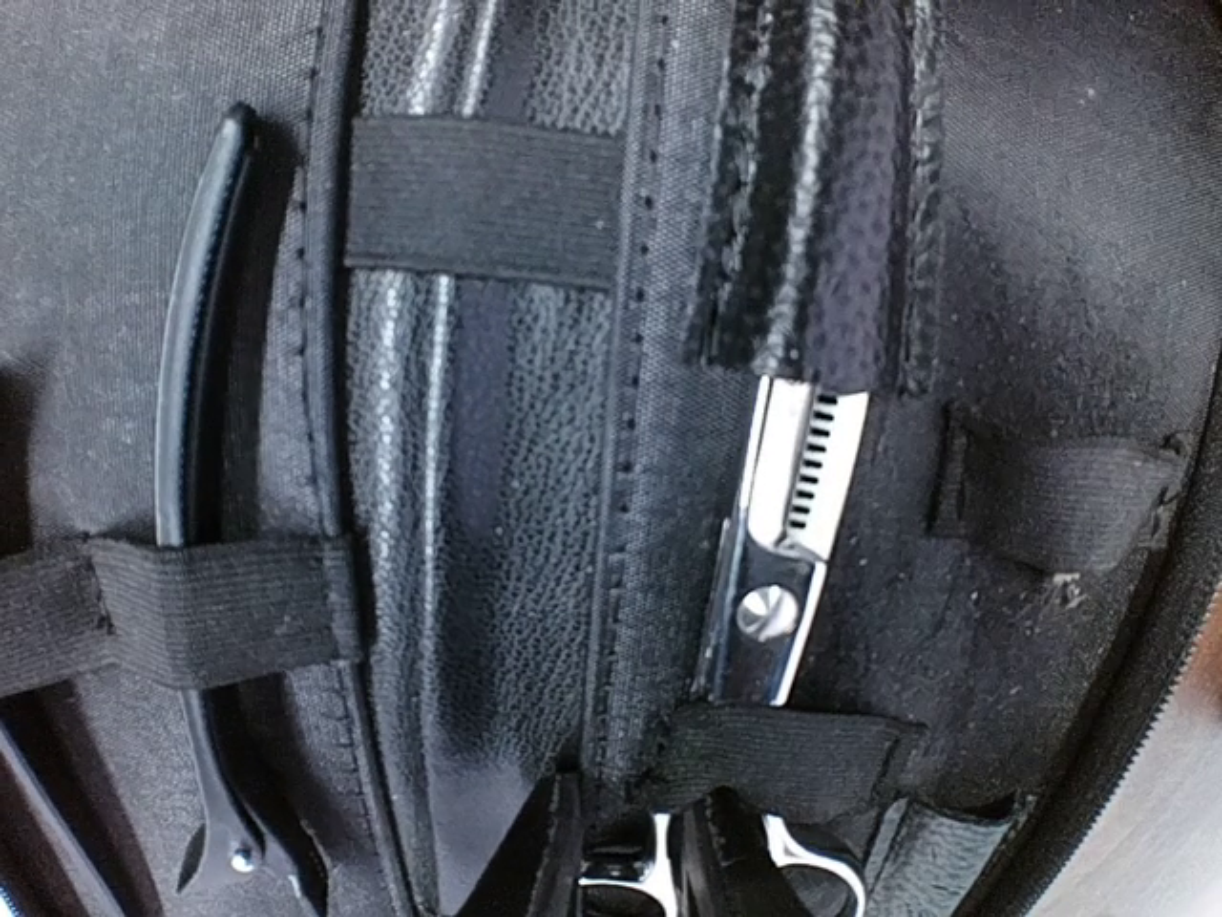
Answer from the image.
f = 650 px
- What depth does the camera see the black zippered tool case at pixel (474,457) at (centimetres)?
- 7.4 centimeters.
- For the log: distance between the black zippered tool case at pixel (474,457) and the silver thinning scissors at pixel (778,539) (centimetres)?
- 3.7 centimeters.
